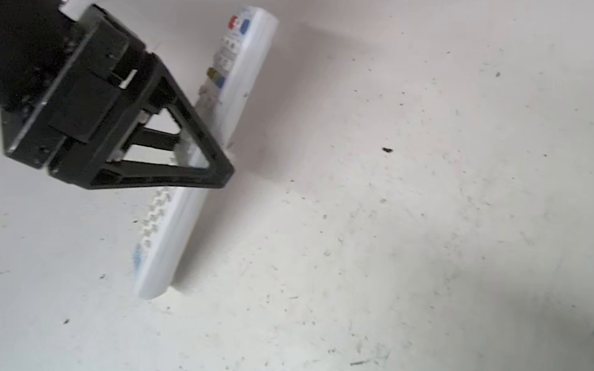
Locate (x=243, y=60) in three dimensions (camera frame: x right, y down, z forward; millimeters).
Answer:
(-28, -67, 246)

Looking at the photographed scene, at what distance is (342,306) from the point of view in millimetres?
241

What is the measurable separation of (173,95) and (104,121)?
3.4 cm

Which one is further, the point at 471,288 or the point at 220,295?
the point at 220,295

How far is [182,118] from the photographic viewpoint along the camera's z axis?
0.23 metres

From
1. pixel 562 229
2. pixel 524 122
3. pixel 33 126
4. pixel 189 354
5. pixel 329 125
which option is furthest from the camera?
pixel 329 125

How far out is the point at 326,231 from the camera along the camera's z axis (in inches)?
10.56

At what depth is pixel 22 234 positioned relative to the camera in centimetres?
38.3

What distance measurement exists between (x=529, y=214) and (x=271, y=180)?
0.18 meters

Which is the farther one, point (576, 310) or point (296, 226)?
point (296, 226)

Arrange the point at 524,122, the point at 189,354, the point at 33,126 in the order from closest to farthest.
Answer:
the point at 33,126 < the point at 524,122 < the point at 189,354

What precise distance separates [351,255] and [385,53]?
0.16 meters

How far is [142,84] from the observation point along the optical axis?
20.7cm

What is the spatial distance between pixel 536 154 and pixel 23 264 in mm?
393

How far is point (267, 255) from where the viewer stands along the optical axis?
27.8 cm

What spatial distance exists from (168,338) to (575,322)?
0.24 meters

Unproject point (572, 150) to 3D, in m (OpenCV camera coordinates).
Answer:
(0.170, -0.020, 0.226)

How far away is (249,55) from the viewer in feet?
0.81

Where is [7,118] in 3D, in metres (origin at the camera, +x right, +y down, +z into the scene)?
(-0.126, -0.027, 0.209)

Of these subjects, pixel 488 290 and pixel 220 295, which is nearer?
pixel 488 290

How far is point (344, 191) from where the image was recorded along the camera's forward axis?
0.906 ft

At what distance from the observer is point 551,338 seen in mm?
189

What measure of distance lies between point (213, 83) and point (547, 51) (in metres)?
0.22
